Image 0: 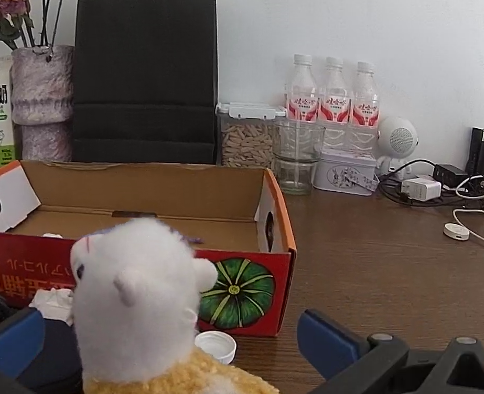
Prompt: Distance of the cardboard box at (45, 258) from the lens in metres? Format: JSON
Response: {"value_m": 0.258}

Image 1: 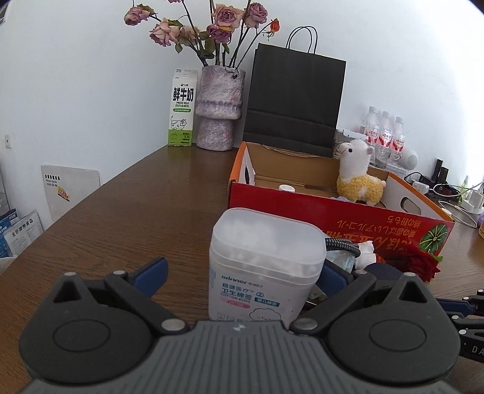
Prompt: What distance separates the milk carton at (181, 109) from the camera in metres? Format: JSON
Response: {"value_m": 0.598}

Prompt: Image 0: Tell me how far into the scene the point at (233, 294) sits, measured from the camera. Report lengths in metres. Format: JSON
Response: {"value_m": 0.263}

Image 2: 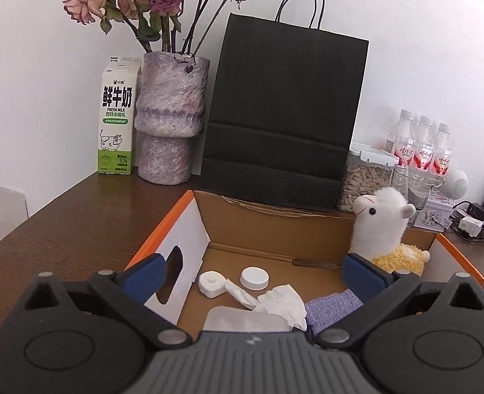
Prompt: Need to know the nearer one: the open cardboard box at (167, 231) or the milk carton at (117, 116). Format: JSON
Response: {"value": "open cardboard box"}

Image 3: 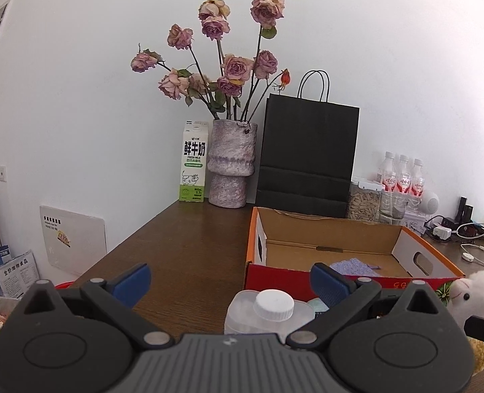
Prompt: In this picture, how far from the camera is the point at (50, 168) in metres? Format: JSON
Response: {"value_m": 0.865}

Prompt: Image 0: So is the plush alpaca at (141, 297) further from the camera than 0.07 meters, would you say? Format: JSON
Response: {"value": true}

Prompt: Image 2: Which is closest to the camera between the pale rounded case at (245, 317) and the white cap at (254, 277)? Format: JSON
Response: {"value": "pale rounded case"}

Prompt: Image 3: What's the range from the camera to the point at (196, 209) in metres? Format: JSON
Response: {"value_m": 0.651}

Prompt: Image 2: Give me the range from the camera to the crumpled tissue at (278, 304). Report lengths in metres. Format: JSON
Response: {"value_m": 0.232}

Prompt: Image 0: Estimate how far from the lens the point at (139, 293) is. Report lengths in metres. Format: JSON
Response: {"value_m": 0.110}

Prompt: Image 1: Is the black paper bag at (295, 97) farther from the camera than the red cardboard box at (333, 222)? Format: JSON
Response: {"value": true}

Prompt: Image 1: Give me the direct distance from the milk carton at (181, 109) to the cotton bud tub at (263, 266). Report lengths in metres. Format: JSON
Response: {"value_m": 0.603}

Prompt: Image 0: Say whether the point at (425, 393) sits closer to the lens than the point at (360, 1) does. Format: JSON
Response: {"value": true}

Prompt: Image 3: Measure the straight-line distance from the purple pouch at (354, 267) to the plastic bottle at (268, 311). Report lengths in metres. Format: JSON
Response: {"value_m": 0.292}

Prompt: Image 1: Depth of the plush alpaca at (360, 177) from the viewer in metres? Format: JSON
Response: {"value_m": 0.380}

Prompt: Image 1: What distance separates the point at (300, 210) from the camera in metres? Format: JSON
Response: {"value_m": 0.226}

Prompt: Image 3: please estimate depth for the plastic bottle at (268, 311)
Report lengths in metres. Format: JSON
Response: {"value_m": 0.162}

